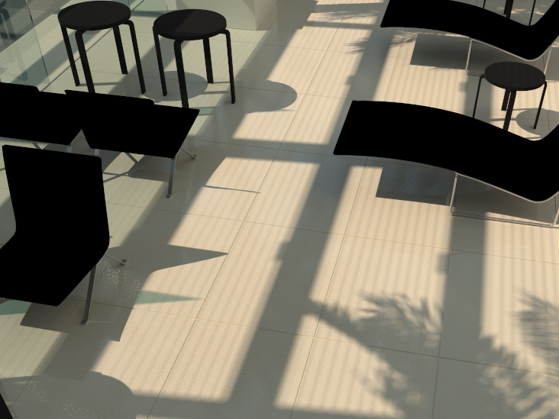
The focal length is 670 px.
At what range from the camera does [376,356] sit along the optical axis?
13.7 ft

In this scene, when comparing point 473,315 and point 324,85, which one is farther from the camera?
point 324,85

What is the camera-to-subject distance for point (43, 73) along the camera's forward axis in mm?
6486

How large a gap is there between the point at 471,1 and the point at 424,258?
5.56 m

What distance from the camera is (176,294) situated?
4715 millimetres

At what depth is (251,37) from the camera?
27.6 feet

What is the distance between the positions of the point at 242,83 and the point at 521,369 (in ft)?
14.8

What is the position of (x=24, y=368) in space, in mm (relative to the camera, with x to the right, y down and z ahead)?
(-1606, 999, 4191)

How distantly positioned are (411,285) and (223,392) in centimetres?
160

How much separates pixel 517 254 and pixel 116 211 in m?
3.19

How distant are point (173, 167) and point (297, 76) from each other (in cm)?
237

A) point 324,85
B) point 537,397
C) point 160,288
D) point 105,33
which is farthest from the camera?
point 105,33

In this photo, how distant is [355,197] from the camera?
5651mm

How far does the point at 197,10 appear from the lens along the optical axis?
6.94 metres

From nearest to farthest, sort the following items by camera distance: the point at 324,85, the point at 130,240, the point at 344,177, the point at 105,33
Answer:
1. the point at 130,240
2. the point at 344,177
3. the point at 324,85
4. the point at 105,33

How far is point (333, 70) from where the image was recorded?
7.64m

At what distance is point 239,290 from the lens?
186 inches

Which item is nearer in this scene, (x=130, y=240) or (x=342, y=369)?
(x=342, y=369)

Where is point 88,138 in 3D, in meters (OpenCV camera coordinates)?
(-1.55, -0.56, 5.69)

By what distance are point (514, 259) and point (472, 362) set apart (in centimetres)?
115

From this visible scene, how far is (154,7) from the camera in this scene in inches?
354

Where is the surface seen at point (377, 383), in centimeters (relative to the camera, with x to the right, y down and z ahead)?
(60, 107, 399)

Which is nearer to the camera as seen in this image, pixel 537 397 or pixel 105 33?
pixel 537 397
